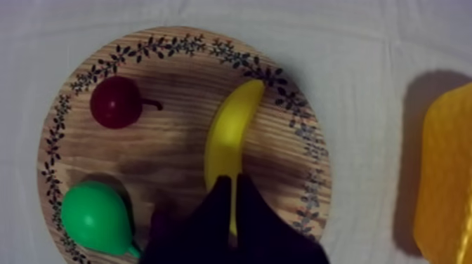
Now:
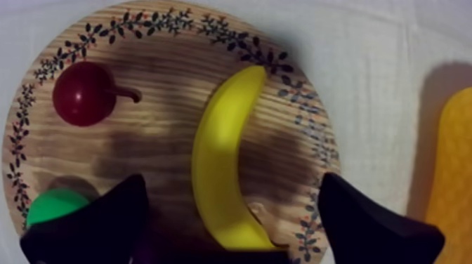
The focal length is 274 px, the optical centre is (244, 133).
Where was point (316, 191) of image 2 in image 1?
[309, 184]
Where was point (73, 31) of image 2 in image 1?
[105, 52]
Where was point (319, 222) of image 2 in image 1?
[313, 211]
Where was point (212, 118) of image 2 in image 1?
[220, 121]
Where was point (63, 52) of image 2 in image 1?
[97, 68]
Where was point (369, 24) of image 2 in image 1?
[354, 41]
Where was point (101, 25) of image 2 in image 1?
[129, 47]
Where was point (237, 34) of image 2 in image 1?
[241, 54]
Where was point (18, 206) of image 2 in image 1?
[50, 200]
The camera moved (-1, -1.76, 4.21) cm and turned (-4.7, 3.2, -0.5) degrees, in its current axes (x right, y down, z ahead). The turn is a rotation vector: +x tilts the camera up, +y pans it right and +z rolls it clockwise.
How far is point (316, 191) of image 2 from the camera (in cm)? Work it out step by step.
Match in image 1: (309, 184)
Lens distortion: small
Corrected for the turn = (309, 184) rotated by (4.7, -3.2, 0.5) degrees = (292, 161)
Parallax in y = 161 - 191 = -30 px
Pixels from centre = 161 - 133 = 28 px
Depth = (focal length * move down - pixels from centre * move ahead) / parallax = (274 * (-1.76) - 28 * 4.21) / (-30) = (-482.24 - 117.88) / (-30) = -600.12 / (-30) = 20.0 cm
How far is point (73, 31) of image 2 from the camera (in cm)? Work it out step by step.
Match in image 1: (105, 52)
Lens distortion: too large to triangulate
Depth ≈ 18.0 cm
